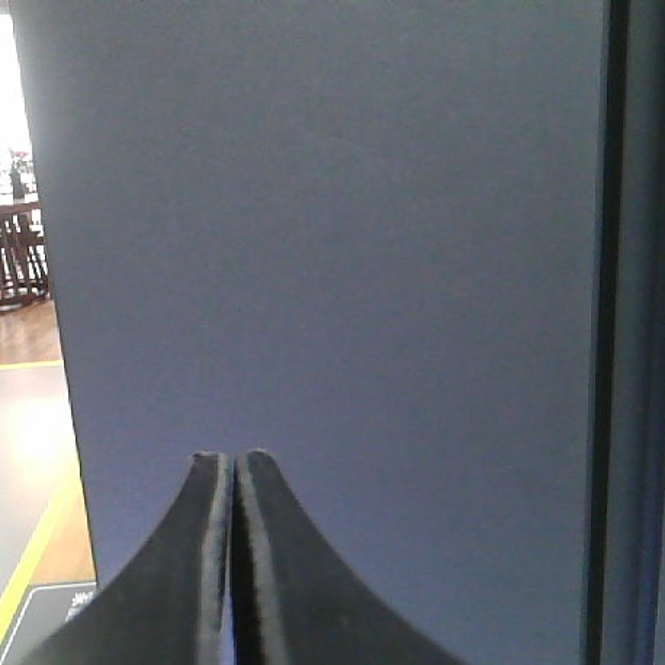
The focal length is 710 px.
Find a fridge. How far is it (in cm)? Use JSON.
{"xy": [337, 260], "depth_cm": 50.6}
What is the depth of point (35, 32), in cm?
46.8
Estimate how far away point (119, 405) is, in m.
0.532
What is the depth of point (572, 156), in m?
0.479
